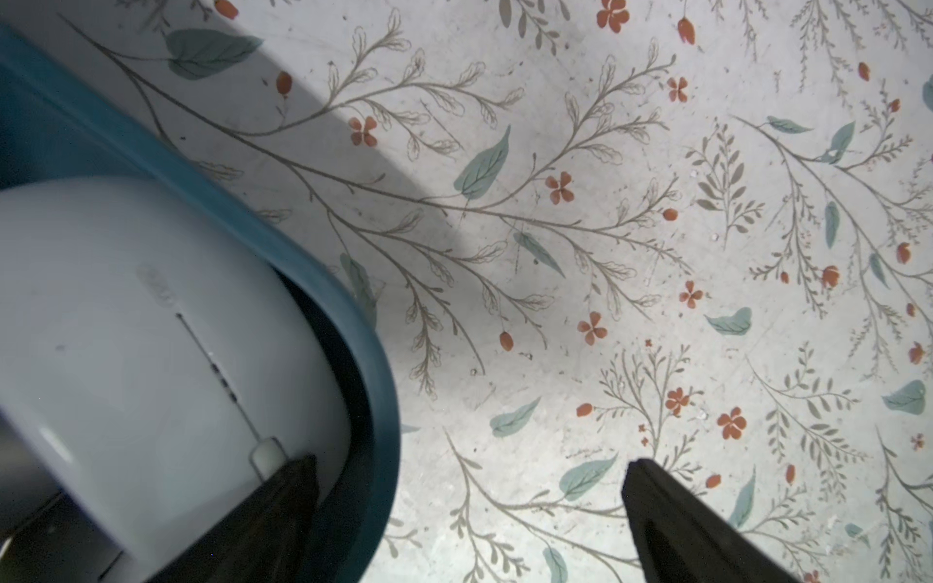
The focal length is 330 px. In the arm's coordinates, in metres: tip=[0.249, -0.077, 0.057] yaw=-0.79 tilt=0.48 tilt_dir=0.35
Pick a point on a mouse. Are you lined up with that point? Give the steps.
Mouse: pixel (151, 329)
Where the gripper would land: (443, 410)
Offset right in the image ≈ -0.073 m
Offset up in the image ≈ 0.044 m
Image right, in the arm's axes = (cos(yaw), sin(yaw)) = (cos(-0.79), sin(-0.79)) = (0.704, -0.710)
Image up, in the arm's axes = (-sin(yaw), cos(yaw)) = (0.710, 0.704)
Move = offset right × image right + offset up × image up = -0.073 × (0.704, -0.710) + 0.044 × (0.710, 0.704) = (-0.020, 0.083) m
New position = tip + move = (0.249, -0.077) + (-0.020, 0.083) = (0.229, 0.006) m
Length of the move = √((-0.020)² + 0.083²) = 0.085 m
Lined up (within 0.02 m)? 0.085 ≥ 0.02, so no
